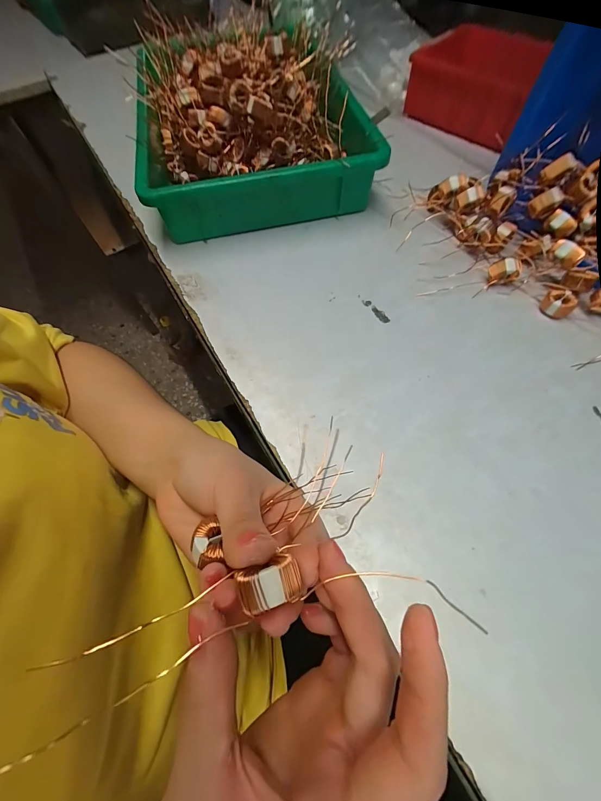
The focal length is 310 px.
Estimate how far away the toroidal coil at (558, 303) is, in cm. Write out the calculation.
Opposite edges: (539, 303), (577, 303)
Actual span ≈ 3.4 cm
Span in pixels = 577 - 539 = 38 px
Depth = focal length * actual span / span in pixels = 310 * 3.4 / 38 = 27.7 cm
